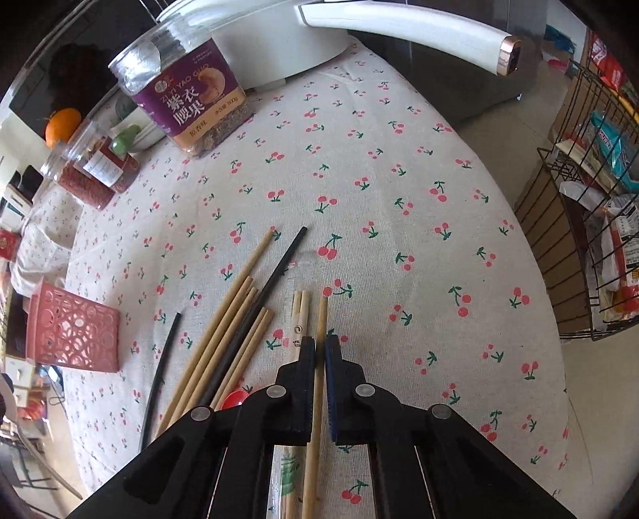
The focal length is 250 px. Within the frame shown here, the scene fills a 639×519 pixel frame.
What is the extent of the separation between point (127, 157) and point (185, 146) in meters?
0.139

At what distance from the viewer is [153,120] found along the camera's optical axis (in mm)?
159

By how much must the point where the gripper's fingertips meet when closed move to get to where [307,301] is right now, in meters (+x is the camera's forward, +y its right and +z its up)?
(0.018, -0.009, 0.024)

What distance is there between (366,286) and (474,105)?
2.282ft

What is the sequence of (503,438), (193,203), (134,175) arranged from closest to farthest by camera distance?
1. (503,438)
2. (193,203)
3. (134,175)

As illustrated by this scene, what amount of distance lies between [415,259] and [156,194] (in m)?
0.277

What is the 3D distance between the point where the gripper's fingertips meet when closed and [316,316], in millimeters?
22

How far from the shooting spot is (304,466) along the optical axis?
11.5cm

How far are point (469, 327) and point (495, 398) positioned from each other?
0.046 metres

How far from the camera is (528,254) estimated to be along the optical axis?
0.119 m

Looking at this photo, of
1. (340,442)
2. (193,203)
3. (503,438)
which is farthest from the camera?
(193,203)

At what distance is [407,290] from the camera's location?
13.5 centimetres

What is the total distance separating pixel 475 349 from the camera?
0.114 meters

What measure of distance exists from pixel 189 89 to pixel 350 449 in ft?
1.010

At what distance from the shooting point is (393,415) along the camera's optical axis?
0.064 m

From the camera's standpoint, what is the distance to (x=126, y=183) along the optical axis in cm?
25.0

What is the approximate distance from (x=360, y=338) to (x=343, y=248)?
0.187 feet

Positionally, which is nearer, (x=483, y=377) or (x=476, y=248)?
(x=483, y=377)

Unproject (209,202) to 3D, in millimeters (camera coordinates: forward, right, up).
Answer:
(198, -101, 71)

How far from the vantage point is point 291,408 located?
7.4 centimetres

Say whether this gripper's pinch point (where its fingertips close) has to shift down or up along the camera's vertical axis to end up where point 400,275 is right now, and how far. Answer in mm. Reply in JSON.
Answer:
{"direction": "up", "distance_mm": 40}

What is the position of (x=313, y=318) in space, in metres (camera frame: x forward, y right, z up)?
(0.145, -0.004, -0.022)

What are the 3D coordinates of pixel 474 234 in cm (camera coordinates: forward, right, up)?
(13.3, 9.7, 2.9)

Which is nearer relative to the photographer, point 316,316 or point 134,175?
point 316,316

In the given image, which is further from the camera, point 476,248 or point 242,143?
point 242,143

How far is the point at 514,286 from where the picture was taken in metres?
0.116

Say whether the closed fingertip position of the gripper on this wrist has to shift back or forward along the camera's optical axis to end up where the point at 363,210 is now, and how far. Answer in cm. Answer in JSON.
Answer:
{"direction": "forward", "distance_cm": 2.9}
